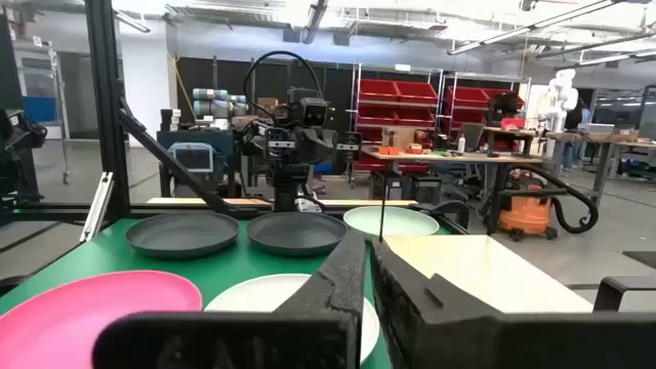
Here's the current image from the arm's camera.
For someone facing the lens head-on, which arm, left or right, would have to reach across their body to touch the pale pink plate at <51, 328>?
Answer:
Left.
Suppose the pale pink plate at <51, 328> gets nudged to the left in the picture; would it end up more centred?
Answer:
No.
